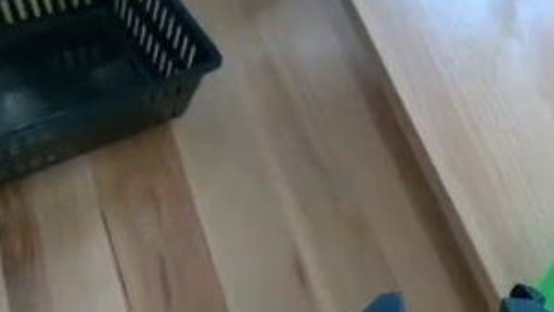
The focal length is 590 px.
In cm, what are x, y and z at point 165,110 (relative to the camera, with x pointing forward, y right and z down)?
(33.3, -5.6, -2.3)

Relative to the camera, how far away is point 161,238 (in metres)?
0.309

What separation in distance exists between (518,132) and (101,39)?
9.75 inches

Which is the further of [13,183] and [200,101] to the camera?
[200,101]

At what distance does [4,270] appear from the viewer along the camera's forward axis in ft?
0.950

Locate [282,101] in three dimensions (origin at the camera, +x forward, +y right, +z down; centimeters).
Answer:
(37.2, 0.5, -3.3)

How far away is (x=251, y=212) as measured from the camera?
326 mm

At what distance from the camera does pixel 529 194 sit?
309 millimetres

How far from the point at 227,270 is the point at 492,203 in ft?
0.466

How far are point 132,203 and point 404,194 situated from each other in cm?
15.0

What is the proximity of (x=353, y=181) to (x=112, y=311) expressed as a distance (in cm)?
14.6

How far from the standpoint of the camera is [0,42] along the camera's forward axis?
0.361m

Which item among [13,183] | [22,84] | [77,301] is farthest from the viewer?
[22,84]

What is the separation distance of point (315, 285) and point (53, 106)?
0.166m

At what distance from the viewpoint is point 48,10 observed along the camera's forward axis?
37.1 centimetres

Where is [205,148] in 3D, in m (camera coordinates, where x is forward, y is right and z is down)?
(0.344, -0.037, -0.003)

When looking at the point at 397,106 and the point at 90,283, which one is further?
the point at 397,106

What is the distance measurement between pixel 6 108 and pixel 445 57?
0.241 m

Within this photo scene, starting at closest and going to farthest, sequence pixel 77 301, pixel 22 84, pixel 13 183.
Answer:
pixel 77 301 → pixel 13 183 → pixel 22 84

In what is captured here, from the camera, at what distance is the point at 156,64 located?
0.357m

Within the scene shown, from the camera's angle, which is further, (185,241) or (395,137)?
(395,137)

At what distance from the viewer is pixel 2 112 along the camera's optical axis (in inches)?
13.26

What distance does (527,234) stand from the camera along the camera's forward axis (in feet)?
0.961
